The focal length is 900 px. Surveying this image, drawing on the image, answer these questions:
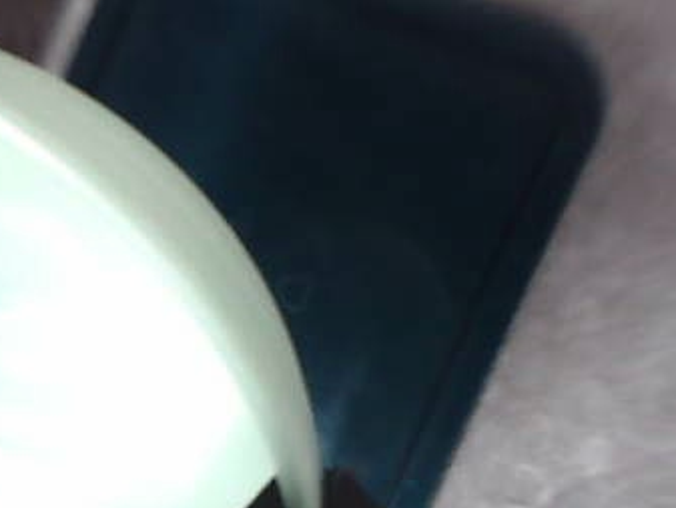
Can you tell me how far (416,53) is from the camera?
27.5 centimetres

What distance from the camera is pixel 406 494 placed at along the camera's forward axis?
26.5 cm

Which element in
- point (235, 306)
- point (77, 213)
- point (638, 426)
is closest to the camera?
point (235, 306)

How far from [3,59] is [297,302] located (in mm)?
177

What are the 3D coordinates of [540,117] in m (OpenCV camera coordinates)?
(0.059, -0.039, 0.267)

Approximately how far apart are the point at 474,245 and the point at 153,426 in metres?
0.140

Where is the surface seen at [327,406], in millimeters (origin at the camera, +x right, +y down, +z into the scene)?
(-3, 46, 274)

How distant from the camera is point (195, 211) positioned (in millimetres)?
111

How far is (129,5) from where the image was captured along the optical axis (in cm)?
29.3

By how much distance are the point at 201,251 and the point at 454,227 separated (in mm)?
177

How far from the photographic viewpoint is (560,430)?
26.4cm

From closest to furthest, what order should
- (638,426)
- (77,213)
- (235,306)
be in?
(235,306) → (77,213) → (638,426)

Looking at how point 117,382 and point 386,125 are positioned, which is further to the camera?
point 386,125

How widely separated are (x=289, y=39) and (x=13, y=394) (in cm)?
16.0

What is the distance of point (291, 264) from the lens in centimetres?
27.9

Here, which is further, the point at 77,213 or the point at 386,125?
the point at 386,125

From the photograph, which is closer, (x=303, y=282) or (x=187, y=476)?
(x=187, y=476)

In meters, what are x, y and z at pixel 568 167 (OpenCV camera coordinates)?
(0.066, -0.025, 0.265)

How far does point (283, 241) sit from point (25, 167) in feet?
0.484

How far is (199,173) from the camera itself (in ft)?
0.940

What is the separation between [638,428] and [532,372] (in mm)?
33

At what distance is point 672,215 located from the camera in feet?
0.859

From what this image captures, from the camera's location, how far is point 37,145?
0.088 metres
